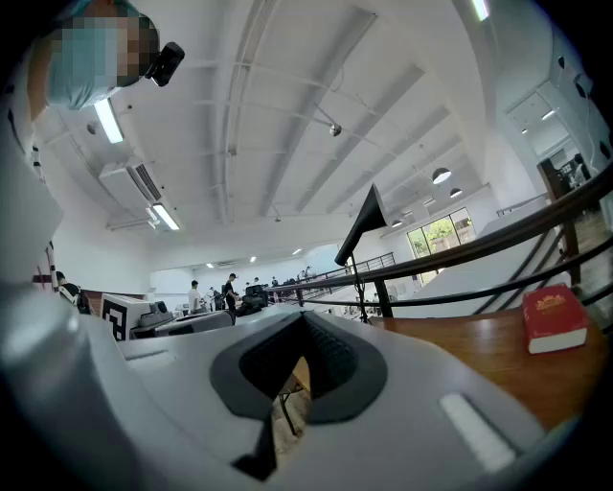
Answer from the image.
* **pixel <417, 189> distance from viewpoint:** 5.1 m
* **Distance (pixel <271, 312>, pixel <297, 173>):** 3.5 m
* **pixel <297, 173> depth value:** 3.8 m
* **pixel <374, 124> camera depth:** 2.5 m
